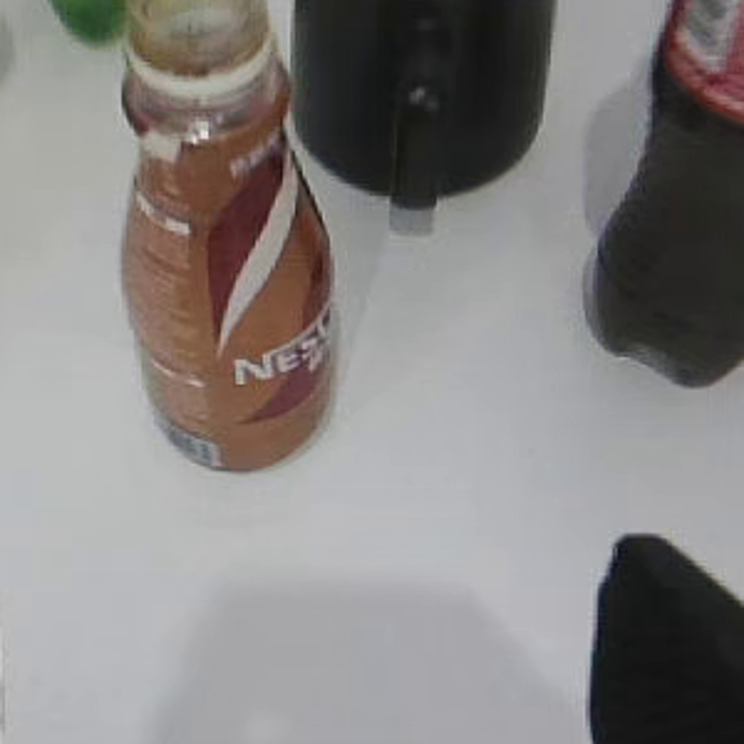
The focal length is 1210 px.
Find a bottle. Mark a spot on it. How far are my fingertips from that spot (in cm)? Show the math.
Where the fingertips would meet: pixel (303, 639), depth ≈ 12.1 cm
Bottle: pixel (224, 244), depth ≈ 27.6 cm
Forward = object depth − fingertip depth = 27.6 − 12.1 = 15.5 cm
Right of the fingertips ≈ -2.0 cm
Down from the fingertips ≈ -5.7 cm
Straight-line distance = √(forward² + right² + down²) = √(15.5² + (-2.0)² + (-5.7)²) = 16.6 cm
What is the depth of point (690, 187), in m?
0.306
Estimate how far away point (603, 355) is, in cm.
37.1
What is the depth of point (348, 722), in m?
0.307
